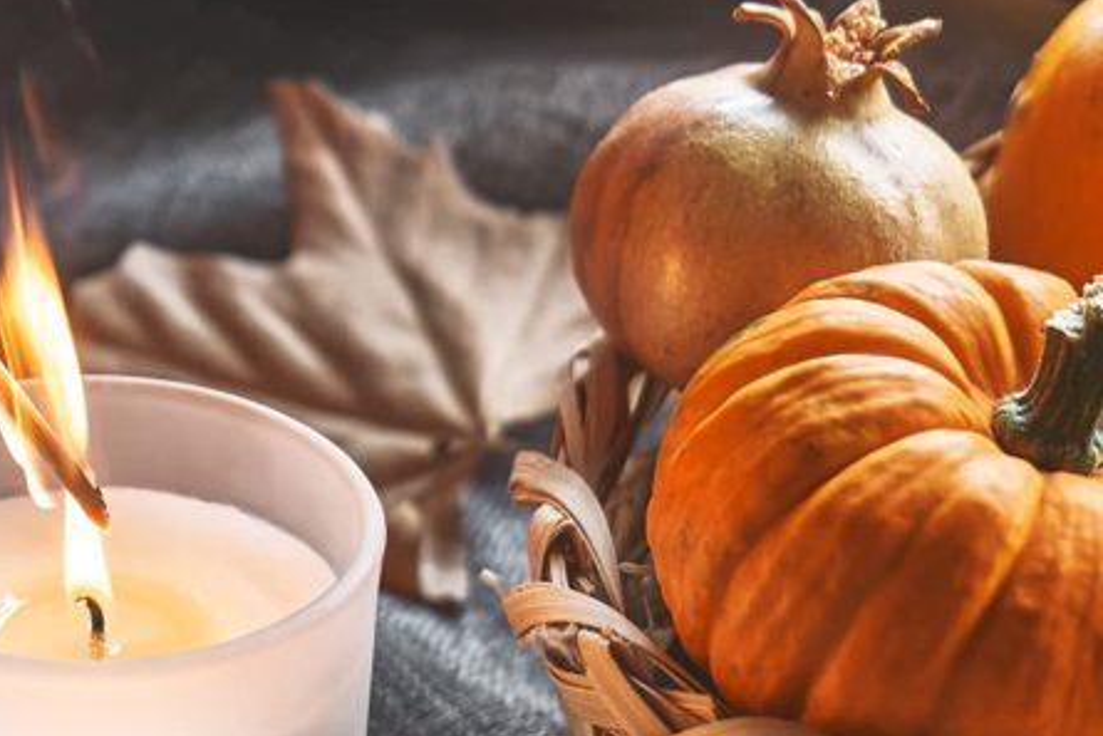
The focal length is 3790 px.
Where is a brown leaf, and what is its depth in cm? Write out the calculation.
Position in the image: (365, 318)
Edges: (132, 249), (549, 402)
Apparent size = √((549 − 132)² + (402 − 249)²) = 444 px
Physical size ≈ 7.9 cm
Depth = focal length × physical size / apparent size = 3790 × 7.9 / 444 = 67.4 cm
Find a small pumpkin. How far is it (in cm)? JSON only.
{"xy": [905, 526], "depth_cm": 46.8}
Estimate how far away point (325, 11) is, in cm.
79.8
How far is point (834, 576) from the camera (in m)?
0.470
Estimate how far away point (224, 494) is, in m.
0.526
